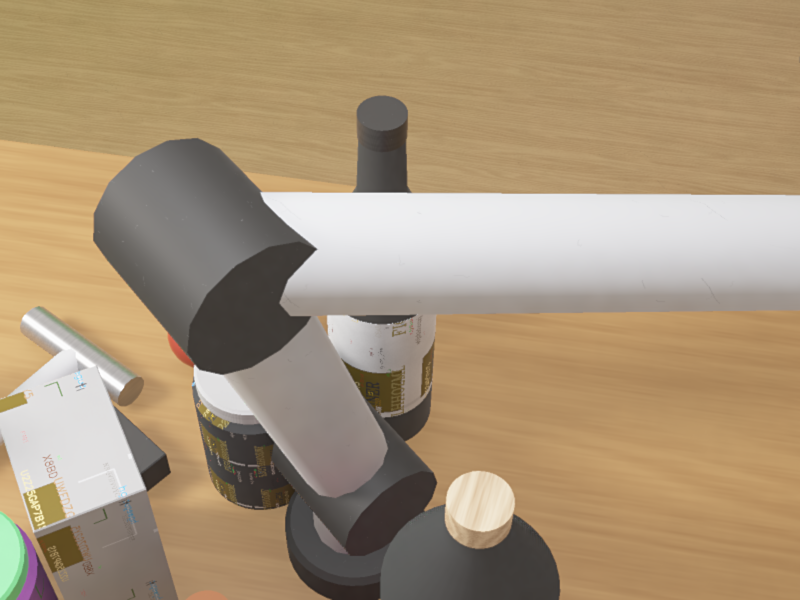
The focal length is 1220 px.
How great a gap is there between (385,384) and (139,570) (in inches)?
8.27

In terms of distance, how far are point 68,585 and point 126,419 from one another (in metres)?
0.184

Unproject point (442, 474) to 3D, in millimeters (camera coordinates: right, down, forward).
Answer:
(31, 129, 902)

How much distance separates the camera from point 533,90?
2.472 metres

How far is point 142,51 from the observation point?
2.532 m

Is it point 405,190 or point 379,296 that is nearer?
point 379,296

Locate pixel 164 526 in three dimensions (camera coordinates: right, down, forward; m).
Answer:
(-0.168, 0.162, 0.872)

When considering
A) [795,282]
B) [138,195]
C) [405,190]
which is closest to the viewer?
[138,195]

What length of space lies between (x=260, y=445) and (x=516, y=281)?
0.313 metres

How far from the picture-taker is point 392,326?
802 millimetres

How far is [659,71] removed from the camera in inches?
98.95

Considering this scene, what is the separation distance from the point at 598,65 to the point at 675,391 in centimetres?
167.8

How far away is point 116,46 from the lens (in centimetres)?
254.1

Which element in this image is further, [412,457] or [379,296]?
[412,457]

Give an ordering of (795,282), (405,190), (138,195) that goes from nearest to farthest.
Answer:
(138,195), (795,282), (405,190)

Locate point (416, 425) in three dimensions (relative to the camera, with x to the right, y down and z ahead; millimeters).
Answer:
(12, 94, 913)

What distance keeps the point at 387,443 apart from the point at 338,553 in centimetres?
10.3

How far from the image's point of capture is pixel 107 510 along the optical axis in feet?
2.270

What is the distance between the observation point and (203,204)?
52.3cm

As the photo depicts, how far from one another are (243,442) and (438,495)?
16.4 cm

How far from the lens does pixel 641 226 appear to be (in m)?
0.560

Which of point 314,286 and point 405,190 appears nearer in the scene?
point 314,286

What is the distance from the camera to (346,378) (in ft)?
2.201
